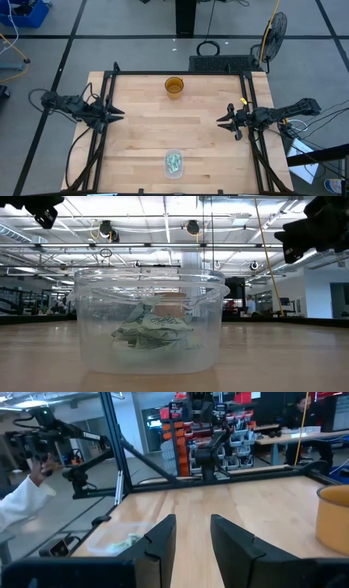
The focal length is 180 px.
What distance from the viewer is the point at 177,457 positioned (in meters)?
3.050

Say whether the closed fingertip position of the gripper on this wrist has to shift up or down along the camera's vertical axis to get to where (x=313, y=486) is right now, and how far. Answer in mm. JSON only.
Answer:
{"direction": "up", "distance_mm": 34}

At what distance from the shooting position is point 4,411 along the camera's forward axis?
3859mm

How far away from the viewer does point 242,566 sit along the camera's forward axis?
0.216 ft

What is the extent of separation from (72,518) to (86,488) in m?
2.297

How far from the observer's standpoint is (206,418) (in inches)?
21.57

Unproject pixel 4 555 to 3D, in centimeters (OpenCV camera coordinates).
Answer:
(-85.9, 32.3, 87.7)

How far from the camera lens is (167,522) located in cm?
9.2

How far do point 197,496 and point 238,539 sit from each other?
1.859ft

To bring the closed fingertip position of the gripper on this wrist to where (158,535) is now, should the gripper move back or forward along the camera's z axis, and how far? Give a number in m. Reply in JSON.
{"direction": "back", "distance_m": 0.034}

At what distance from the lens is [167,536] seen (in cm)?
7.5

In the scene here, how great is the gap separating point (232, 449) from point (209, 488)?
78.21 inches

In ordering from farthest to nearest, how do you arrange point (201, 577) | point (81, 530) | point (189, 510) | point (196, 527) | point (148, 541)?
point (81, 530) > point (189, 510) > point (196, 527) > point (201, 577) > point (148, 541)

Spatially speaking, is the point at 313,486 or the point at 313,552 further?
the point at 313,486

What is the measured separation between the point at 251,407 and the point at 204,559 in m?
2.447

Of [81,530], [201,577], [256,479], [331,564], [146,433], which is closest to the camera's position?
[331,564]

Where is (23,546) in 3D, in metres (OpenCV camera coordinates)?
(-1.872, 0.687, 2.152)

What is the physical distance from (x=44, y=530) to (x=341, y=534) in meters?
3.119

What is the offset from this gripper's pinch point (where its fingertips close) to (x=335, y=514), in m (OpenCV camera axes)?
(0.253, 0.020, 0.179)

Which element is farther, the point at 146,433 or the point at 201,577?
the point at 146,433

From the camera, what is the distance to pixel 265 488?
61.2 centimetres

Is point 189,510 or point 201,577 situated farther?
point 189,510

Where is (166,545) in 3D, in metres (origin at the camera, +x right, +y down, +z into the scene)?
(-0.004, 0.021, 0.067)

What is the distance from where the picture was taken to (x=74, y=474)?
73.9 cm

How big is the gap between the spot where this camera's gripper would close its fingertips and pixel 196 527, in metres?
0.349

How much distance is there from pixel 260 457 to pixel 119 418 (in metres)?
4.056

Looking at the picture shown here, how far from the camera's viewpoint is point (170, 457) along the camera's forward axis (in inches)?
125.99
